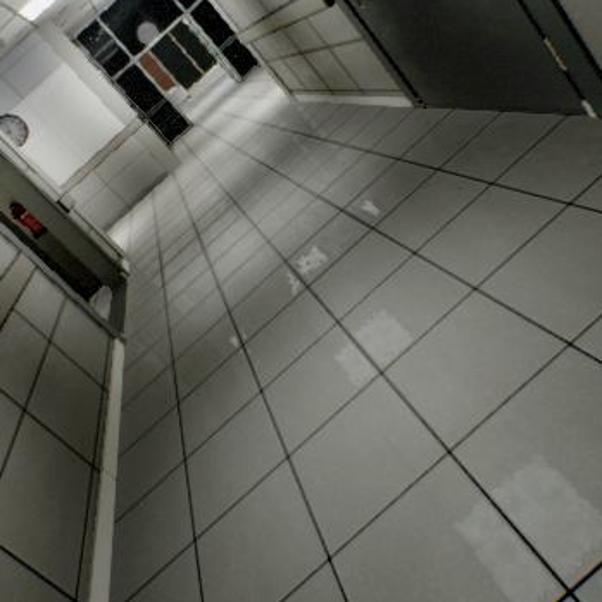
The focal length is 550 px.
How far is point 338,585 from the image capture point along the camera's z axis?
1828 mm

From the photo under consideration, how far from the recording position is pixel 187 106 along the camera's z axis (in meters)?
18.0

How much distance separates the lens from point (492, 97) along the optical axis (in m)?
3.11

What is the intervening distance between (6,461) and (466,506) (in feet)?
6.24

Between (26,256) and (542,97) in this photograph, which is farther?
(26,256)

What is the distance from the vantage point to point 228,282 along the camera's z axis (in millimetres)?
4062

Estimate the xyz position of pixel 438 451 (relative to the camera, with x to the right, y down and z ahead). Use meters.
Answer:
(0.42, 0.45, 1.92)

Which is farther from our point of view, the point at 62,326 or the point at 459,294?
the point at 62,326

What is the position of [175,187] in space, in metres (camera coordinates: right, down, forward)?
(-1.97, -1.78, 8.28)

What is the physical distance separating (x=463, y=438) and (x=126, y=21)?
40.2 feet

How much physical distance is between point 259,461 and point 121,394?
181 cm

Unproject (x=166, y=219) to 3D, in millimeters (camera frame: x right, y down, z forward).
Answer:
(-1769, -1069, 6989)

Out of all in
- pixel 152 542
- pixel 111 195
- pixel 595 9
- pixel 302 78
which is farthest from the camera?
pixel 111 195

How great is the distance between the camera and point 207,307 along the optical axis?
3.98 meters

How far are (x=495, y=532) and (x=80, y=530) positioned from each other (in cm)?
185

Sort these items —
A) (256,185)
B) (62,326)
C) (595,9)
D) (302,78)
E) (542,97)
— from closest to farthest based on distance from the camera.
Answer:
(595,9) → (542,97) → (62,326) → (256,185) → (302,78)

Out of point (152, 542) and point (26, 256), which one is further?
point (26, 256)

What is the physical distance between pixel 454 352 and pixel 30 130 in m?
8.82

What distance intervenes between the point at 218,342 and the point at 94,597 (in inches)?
58.0

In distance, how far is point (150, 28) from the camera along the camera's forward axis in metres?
11.4

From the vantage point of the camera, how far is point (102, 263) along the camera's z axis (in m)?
5.90

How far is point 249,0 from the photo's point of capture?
523 centimetres

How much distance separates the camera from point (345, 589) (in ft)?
5.92
